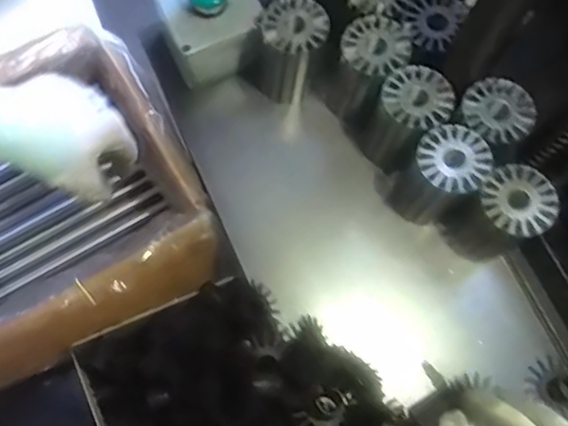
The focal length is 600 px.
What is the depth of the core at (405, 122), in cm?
49.1
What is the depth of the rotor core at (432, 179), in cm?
48.0
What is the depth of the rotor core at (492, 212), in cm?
46.9
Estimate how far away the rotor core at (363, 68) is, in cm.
50.5
